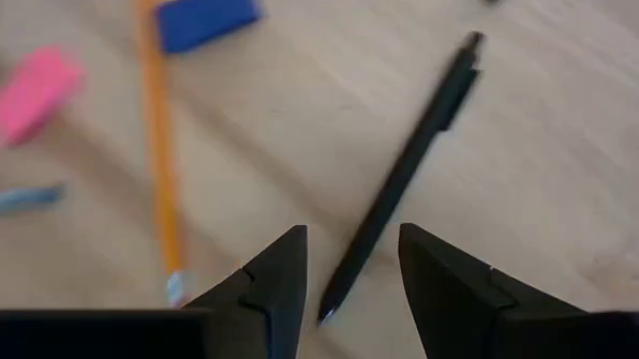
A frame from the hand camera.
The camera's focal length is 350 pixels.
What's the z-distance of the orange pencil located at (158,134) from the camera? 0.17 m
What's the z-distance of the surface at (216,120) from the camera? 0.17 m
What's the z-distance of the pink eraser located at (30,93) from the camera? 0.17 m
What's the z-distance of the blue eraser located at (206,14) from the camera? 0.16 m
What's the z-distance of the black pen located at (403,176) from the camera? 0.16 m
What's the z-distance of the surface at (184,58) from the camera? 0.17 m
